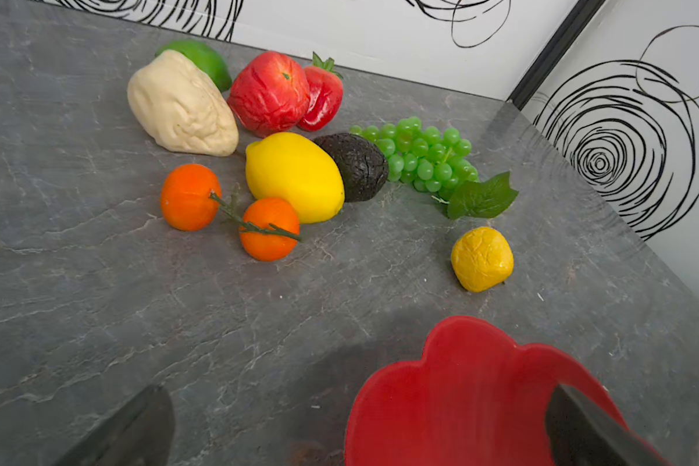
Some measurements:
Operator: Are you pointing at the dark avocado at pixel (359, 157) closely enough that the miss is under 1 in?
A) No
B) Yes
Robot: A
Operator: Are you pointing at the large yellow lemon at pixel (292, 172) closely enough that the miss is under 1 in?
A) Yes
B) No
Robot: B
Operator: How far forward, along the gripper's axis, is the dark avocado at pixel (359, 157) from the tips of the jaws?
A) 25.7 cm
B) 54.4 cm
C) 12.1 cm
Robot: A
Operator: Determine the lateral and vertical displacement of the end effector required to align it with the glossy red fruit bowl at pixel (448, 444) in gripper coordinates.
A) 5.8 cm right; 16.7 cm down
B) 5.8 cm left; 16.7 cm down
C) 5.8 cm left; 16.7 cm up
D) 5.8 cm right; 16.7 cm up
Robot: A
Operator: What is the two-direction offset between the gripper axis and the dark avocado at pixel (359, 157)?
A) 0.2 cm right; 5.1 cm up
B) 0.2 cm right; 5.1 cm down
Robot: B
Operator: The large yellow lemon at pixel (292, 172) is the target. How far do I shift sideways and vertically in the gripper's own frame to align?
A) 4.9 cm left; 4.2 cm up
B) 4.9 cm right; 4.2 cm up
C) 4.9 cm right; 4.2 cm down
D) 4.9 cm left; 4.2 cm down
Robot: D
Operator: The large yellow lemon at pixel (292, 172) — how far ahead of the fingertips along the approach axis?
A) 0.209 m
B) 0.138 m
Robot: A
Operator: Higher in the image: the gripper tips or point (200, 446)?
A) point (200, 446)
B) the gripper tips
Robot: B
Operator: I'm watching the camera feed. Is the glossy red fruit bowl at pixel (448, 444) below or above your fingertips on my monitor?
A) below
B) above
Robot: A
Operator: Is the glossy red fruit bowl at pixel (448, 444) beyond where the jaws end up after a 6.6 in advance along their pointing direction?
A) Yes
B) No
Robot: B
